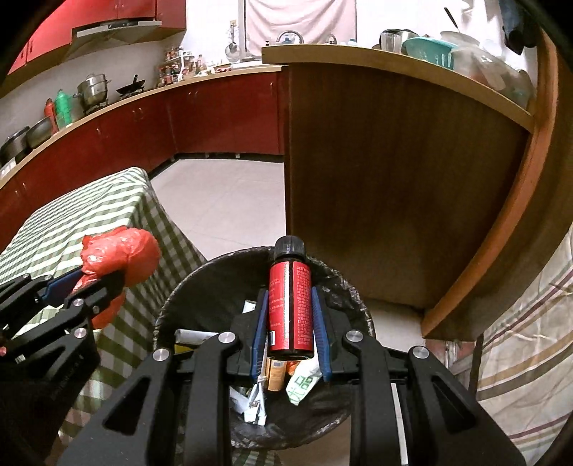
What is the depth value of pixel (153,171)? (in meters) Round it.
1.6 metres.
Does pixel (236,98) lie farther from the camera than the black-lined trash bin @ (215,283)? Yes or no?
Yes.
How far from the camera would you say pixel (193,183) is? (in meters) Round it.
1.5 metres.
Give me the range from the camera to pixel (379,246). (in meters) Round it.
0.6 metres.
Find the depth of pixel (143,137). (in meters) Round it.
1.4 metres.
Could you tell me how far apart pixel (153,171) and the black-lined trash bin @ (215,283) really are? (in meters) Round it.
1.9 metres.
